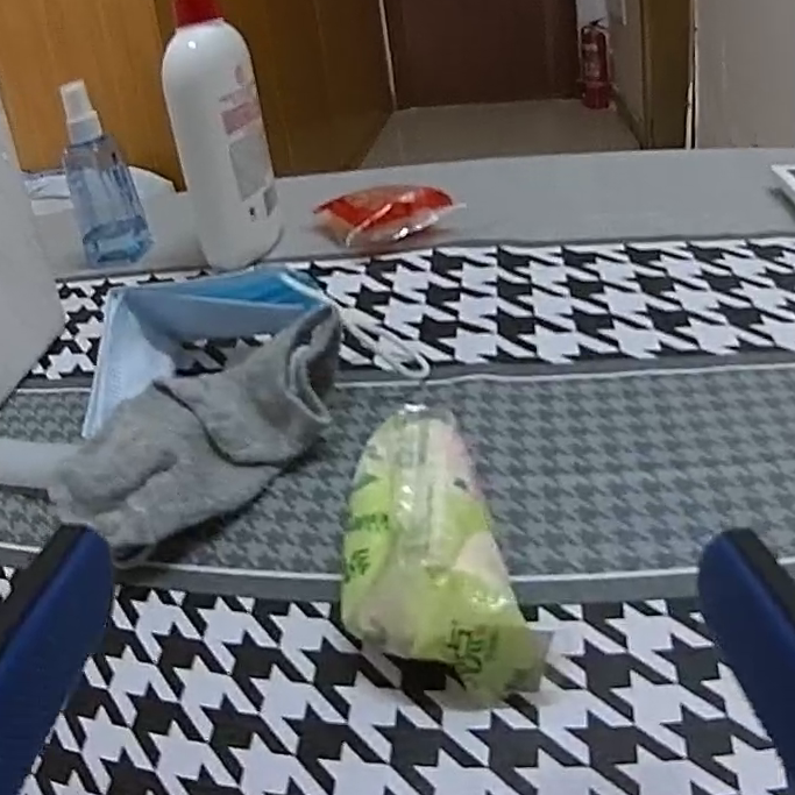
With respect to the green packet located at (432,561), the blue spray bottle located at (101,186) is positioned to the left in the frame.
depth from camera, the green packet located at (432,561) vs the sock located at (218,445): closer
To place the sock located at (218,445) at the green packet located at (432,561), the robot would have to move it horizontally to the right in the image.
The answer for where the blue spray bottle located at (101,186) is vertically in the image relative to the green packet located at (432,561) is up.
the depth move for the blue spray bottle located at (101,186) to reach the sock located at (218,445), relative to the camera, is closer
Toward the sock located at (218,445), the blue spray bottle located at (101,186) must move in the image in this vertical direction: down.
